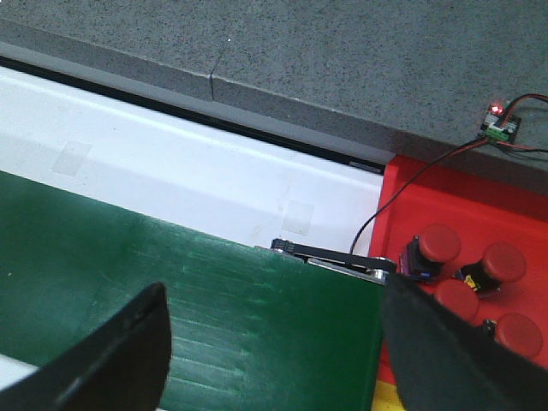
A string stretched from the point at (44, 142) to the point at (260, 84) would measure 27.4 cm.
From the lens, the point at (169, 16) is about 49.3 cm away.
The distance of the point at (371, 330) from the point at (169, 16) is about 40.3 cm.
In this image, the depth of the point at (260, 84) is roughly 45.0 cm.
